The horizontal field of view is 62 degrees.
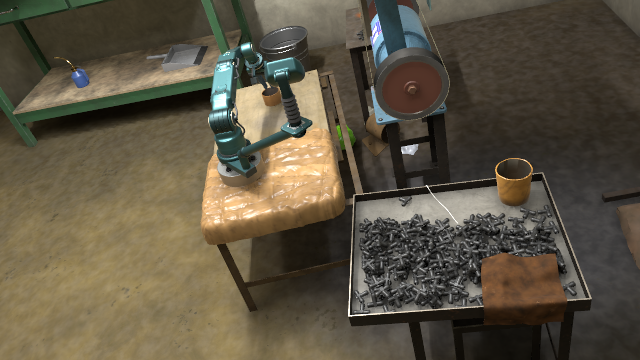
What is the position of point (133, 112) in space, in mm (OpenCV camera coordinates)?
(-1150, -416, 3284)

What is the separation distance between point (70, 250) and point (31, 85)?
1.815 m

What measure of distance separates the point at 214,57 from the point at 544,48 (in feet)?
5.875

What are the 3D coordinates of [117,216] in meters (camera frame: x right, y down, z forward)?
(-0.945, 0.170, 2.486)

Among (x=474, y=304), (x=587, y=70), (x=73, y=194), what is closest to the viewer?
(x=474, y=304)

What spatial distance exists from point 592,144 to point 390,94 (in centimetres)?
102.4

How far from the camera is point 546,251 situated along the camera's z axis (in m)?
1.177

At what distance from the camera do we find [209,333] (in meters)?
1.839

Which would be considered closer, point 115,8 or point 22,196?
point 22,196

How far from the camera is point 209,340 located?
181.6cm

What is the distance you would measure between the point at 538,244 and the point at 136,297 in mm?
1505

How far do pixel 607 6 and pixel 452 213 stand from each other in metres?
2.297

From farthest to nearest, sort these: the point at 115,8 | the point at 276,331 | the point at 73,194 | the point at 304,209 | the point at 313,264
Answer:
the point at 115,8 > the point at 73,194 > the point at 313,264 > the point at 276,331 > the point at 304,209

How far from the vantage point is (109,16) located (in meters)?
3.309

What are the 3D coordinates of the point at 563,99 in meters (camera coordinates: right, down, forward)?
(1.101, -0.364, 2.408)

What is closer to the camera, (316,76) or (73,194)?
(316,76)

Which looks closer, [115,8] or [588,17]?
[588,17]

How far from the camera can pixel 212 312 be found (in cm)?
190.8

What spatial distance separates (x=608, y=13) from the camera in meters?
2.911

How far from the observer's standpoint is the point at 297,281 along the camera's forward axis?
1.931m

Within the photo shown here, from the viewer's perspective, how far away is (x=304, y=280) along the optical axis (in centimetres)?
192.7

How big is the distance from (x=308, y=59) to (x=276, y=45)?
0.233 meters

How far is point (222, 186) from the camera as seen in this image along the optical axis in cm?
171.3
